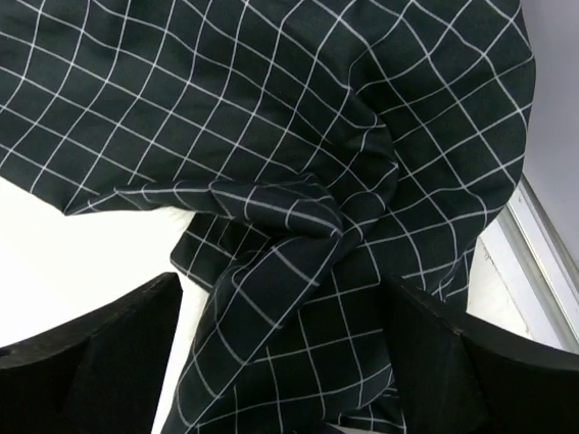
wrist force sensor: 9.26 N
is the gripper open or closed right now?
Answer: open, fingers apart
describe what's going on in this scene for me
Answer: a dark cloth with a pale grid pattern is lying on a white surface, bunched up into folds around the middle. black parts of the gripper show at the bottom of the view, and there's a greyish strip of edging along the right side.
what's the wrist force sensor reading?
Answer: the wrist force sensor reads 9.26 N.
So is the crumpled dark checked cloth at pixel 281,165 further from the camera than 40 centimeters, would you say?
Answer: No.
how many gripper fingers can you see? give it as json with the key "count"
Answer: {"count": 2}
